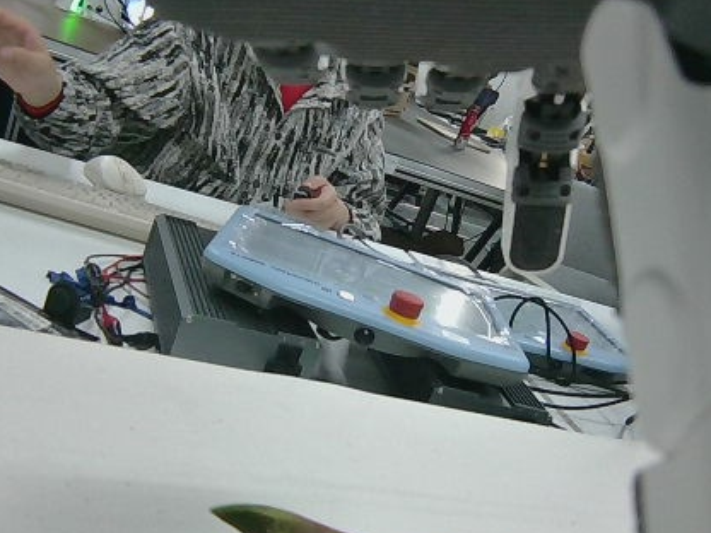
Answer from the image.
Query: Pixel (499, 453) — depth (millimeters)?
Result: ~520 mm
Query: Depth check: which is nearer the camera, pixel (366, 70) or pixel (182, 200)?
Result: Pixel (366, 70)
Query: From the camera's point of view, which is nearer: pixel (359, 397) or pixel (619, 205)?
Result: Pixel (619, 205)
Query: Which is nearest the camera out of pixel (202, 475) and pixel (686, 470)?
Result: Pixel (686, 470)
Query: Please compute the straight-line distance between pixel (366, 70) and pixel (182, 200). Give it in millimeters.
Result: ~946 mm
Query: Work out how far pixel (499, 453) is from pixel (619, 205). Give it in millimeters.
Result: ~451 mm
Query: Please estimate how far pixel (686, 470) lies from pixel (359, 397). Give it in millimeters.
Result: ~440 mm
